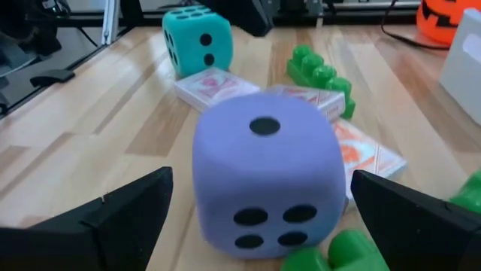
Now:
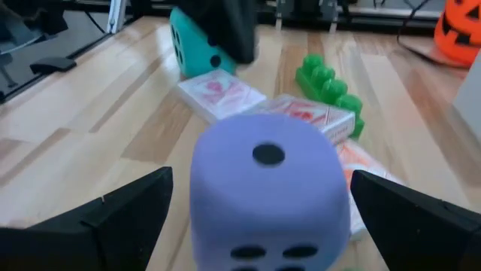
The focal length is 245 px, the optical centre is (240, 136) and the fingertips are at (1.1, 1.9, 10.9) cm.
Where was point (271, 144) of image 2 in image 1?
[267, 117]
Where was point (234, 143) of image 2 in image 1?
[232, 117]
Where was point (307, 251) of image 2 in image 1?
[306, 213]
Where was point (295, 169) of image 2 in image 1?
[291, 137]
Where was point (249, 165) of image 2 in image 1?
[247, 136]
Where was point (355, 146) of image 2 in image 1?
[348, 124]
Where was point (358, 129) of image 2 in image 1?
[350, 110]
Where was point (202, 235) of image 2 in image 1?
[205, 200]
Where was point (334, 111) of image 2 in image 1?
[325, 93]
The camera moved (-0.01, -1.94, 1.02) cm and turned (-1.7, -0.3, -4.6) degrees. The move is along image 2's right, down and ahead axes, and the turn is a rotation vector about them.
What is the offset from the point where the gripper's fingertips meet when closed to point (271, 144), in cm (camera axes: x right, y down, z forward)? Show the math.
Same point in image 1: (267, 117)
Lens distortion: small
Without the rotation = (267, 117) rotated by (1.7, 0.3, 4.6) degrees = (270, 112)
Parallax in y = 112 - 144 = -32 px
Pixels from centre = 112 - 136 = -24 px
Depth = (focal length × move down - pixels from centre × move ahead) / parallax = (245 × (-1.94) - (-24) × 1.02) / (-32) = (-475.3 - (-24.48)) / (-32) = -450.82 / (-32) = 14.1 cm
Right of the camera = (x - centre x) × depth / focal length = (271 - 240) × 14.1 / 245 = 1.8 cm
Down from the camera = (y - centre y) × depth / focal length = (144 - 136) × 14.1 / 245 = 0.5 cm
From the fingertips = (right, down, depth) - fingertips = (1.8, 0.5, 14.1) - (1.1, 1.9, 10.9) = (0.7, -1.4, 3.2) cm
Is that point where the fingertips would close? no
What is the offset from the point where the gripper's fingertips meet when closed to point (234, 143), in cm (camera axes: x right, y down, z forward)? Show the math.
Same point in image 1: (232, 117)
Lens distortion: small
Without the rotation = (232, 117) rotated by (1.7, 0.3, 4.6) degrees = (235, 109)
Parallax in y = 109 - 143 = -34 px
Pixels from centre = 109 - 136 = -27 px
Depth = (focal length × move down - pixels from centre × move ahead) / parallax = (245 × (-1.94) - (-27) × 1.02) / (-34) = (-475.3 - (-27.54)) / (-34) = -447.76 / (-34) = 13.2 cm
Right of the camera = (x - centre x) × depth / focal length = (234 - 240) × 13.2 / 245 = -0.3 cm
Down from the camera = (y - centre y) × depth / focal length = (143 - 136) × 13.2 / 245 = 0.4 cm
From the fingertips = (right, down, depth) - fingertips = (-0.3, 0.4, 13.2) - (1.1, 1.9, 10.9) = (-1.4, -1.5, 2.3) cm
Is that point where the fingertips would close? no
